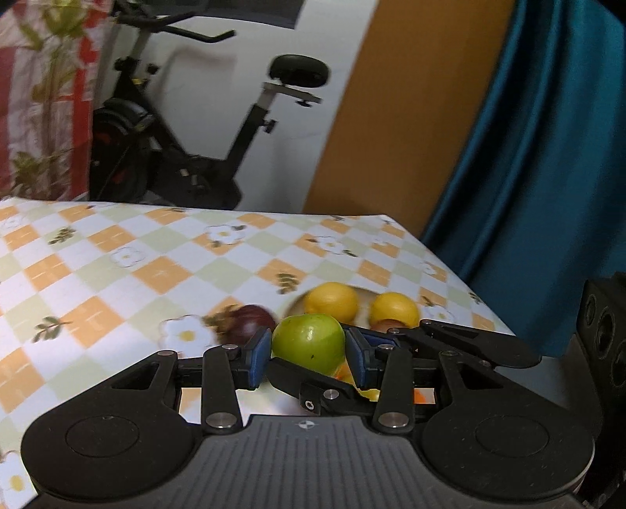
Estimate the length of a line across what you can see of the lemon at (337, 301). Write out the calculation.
Actual span ≈ 5.6 cm
Opposite edges: (307, 294), (358, 307)
Span in the image = √((358 − 307)² + (307 − 294)²) = 53 px
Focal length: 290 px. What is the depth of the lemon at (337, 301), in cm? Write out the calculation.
Distance from the camera = focal length × actual span ÷ span in the image = 290 × 5.6 ÷ 53 = 30.6 cm
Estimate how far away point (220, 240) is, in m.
0.42
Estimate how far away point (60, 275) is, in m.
0.26
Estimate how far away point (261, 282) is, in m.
0.37
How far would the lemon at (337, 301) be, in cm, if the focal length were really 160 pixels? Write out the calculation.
Distance from the camera = focal length × actual span ÷ span in the image = 160 × 5.6 ÷ 53 = 16.9 cm
